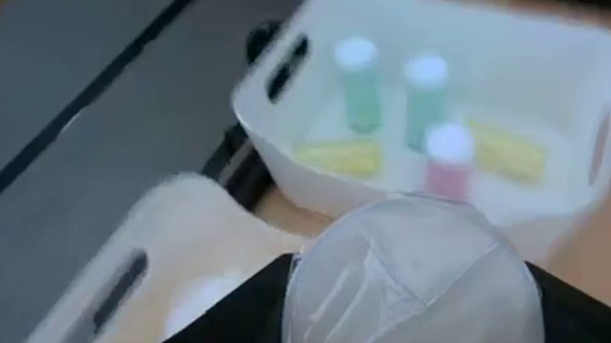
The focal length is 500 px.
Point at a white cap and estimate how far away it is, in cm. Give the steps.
Pixel: (449, 144)
Opposite edges: (426, 143), (473, 143)
Span in the image = 473 - 426 = 47 px
True span ≈ 2.6 cm
Distance from the camera = focal length × true span / span in the image = 500 × 2.6 / 47 = 27.7 cm
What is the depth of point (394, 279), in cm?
8.1
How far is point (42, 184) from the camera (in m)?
1.204
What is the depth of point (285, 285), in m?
0.088
